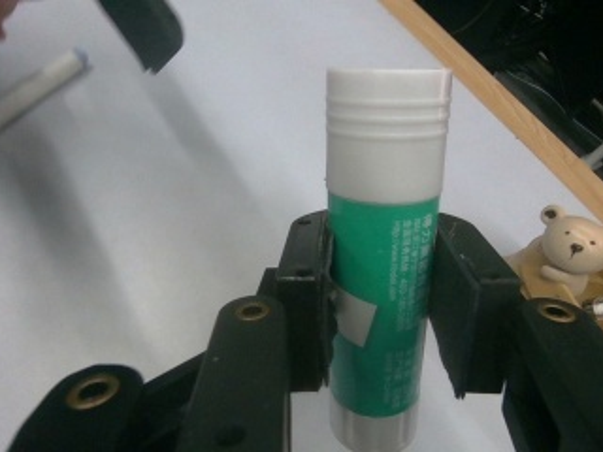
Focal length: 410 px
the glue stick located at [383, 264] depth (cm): 9
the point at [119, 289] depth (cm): 21
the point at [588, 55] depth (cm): 150
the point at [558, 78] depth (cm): 167
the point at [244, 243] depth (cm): 24
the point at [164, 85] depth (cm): 29
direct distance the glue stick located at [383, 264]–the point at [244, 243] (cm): 16
